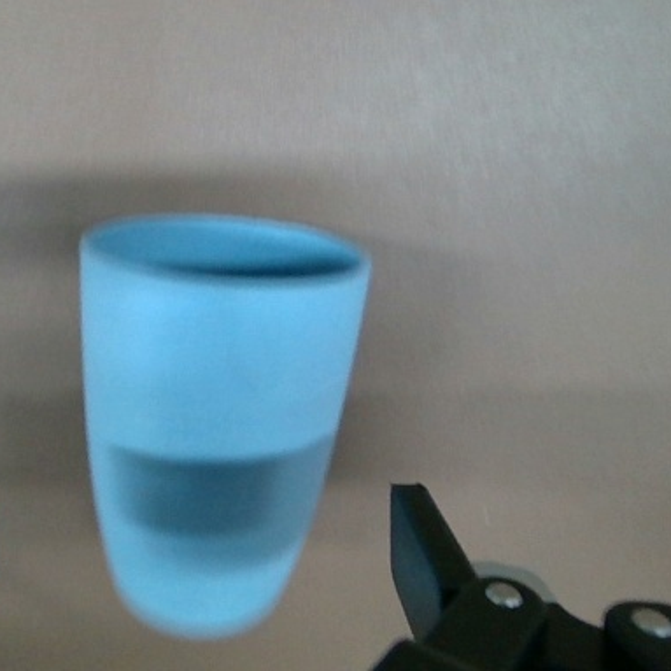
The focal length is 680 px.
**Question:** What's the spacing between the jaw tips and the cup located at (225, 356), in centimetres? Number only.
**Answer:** 3.7

